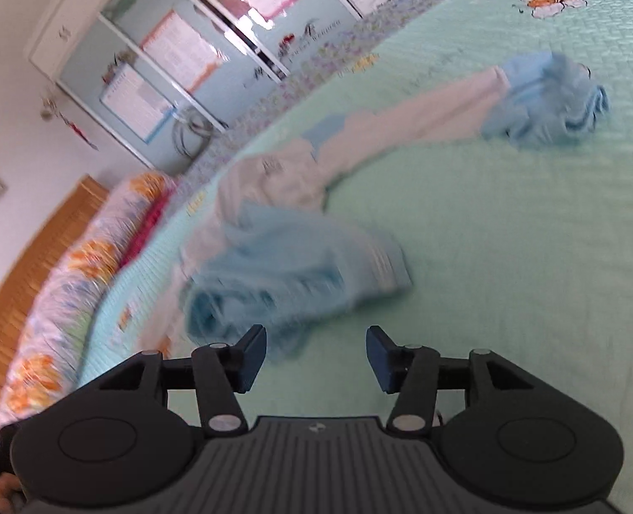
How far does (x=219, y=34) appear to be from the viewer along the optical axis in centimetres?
175.0

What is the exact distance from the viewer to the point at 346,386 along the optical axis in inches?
7.15

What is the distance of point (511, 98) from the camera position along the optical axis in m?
0.205

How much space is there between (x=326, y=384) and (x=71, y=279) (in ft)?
3.525

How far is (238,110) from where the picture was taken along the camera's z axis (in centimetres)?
216.8

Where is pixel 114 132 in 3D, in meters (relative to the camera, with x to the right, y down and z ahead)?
(-1.701, -1.048, 2.083)

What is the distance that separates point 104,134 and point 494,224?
9.121 feet

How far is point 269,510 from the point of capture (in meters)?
0.036

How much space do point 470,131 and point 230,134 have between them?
1.195 metres

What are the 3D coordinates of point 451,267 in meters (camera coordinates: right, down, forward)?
(0.084, 0.007, 0.181)

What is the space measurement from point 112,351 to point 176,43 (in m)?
2.190

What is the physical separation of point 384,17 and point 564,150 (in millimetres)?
1071

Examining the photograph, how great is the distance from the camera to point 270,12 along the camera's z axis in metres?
1.676

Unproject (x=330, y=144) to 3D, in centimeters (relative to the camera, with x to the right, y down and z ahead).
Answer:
(2.0, -15.9, 42.3)

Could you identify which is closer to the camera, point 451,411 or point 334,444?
point 334,444

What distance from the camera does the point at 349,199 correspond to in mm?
306

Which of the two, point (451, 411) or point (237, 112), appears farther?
point (237, 112)

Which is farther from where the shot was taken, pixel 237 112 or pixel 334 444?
pixel 237 112

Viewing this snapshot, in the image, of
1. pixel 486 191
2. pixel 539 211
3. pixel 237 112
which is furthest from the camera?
pixel 237 112

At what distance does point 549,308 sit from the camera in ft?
0.404

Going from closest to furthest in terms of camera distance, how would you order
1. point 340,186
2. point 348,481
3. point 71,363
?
point 348,481 → point 340,186 → point 71,363

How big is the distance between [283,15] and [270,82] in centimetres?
53.7

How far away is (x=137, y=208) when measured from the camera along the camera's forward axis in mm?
1245
